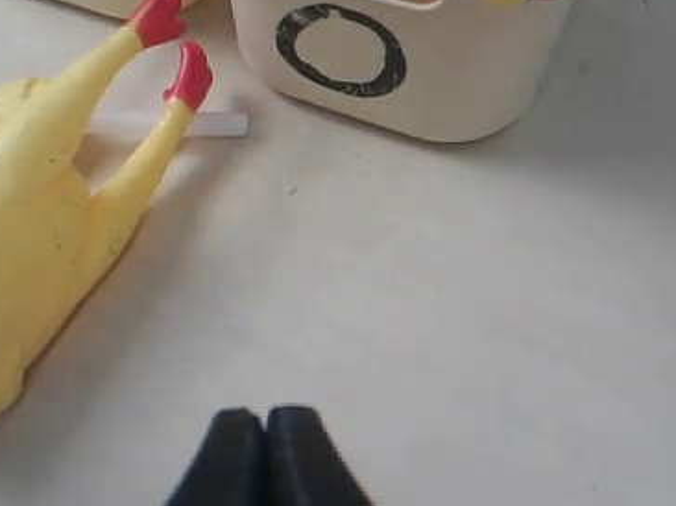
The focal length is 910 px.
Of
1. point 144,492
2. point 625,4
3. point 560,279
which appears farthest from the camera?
point 625,4

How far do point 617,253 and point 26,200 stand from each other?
0.257 metres

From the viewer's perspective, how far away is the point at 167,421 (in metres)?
0.373

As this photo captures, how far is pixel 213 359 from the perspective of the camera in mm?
388

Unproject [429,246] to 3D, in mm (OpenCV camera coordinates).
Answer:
(42, -3, 421)

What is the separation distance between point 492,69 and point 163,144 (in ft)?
0.501

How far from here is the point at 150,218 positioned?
0.427 metres

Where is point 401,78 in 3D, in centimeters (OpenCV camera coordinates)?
(2.8, -7.8, 41.1)

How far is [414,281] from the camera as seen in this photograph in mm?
411

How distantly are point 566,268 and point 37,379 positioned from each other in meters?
0.236

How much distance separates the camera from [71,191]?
0.369 meters

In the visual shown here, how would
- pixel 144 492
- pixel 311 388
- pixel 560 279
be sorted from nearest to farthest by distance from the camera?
pixel 144 492, pixel 311 388, pixel 560 279

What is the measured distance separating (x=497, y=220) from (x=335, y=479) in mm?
343

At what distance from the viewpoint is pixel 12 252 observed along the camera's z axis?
1.119 feet

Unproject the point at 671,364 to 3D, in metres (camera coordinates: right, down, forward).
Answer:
(0.137, 0.046, 0.392)

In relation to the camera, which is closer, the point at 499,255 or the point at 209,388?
the point at 209,388

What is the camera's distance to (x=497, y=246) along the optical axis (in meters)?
0.422

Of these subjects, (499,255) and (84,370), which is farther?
(499,255)

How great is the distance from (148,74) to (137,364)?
6.67 inches

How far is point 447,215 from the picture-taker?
1.413 feet

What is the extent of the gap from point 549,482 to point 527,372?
4.7 cm

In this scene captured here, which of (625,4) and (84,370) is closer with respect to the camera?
(84,370)

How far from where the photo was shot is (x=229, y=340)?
1.290ft
